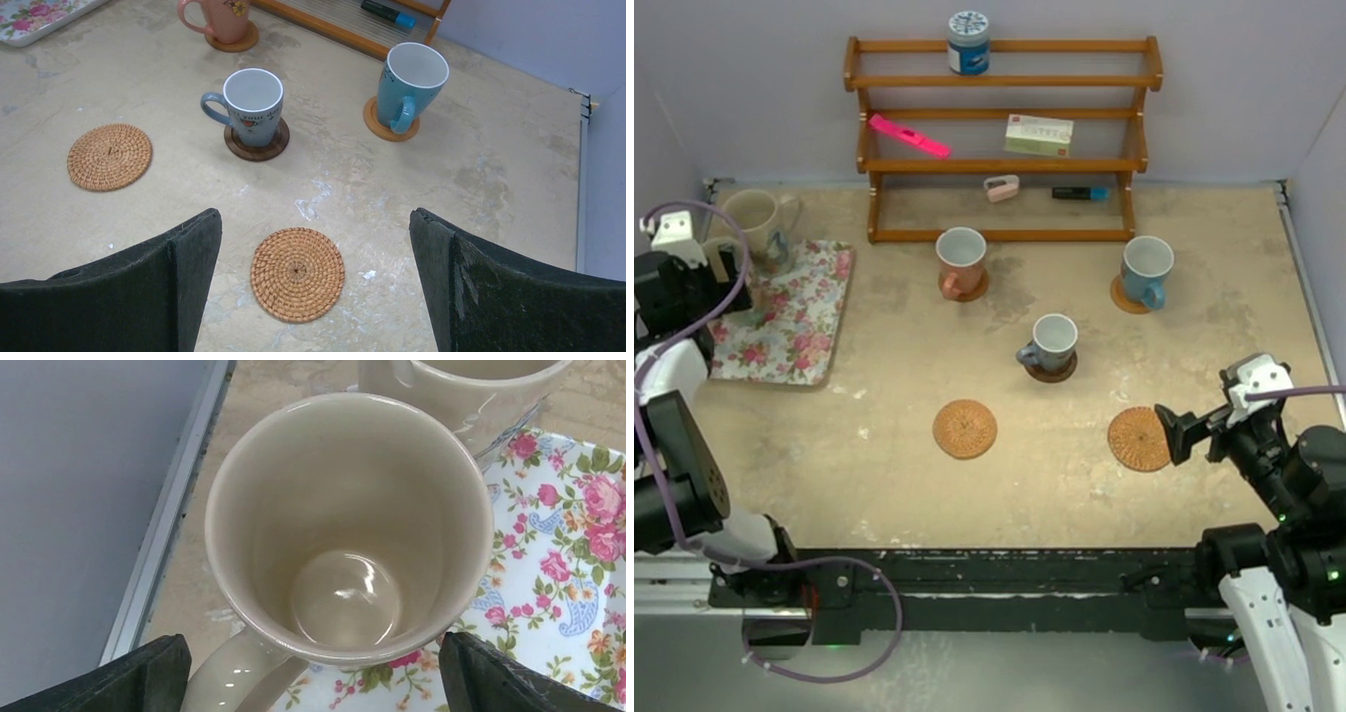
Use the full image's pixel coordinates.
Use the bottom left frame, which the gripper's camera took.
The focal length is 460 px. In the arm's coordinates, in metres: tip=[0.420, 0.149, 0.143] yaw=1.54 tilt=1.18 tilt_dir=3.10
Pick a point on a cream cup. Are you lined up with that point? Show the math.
Cream cup: at (351, 530)
Going straight down, the gripper lands at: (316, 644)
Gap right in the image ≈ 0.015 m
Gap up in the image ≈ 0.072 m
Image right, in the arm's axes = (cos(yaw), sin(yaw)) = (cos(1.54), sin(1.54)) = (0.031, 1.000)
Image up, in the arm's axes = (-sin(yaw), cos(yaw)) = (-1.000, 0.031)
Move = gap right × image right + gap up × image up = 0.015 × (0.031, 1.000) + 0.072 × (-1.000, 0.031) = (-0.072, 0.017) m
New position = tip + move = (0.420, 0.149) + (-0.072, 0.017) = (0.348, 0.166) m
Length of the move = √((-0.072)² + 0.017²) = 0.074 m
Lined up (within 0.02 m)? 0.074 ≥ 0.02, so no
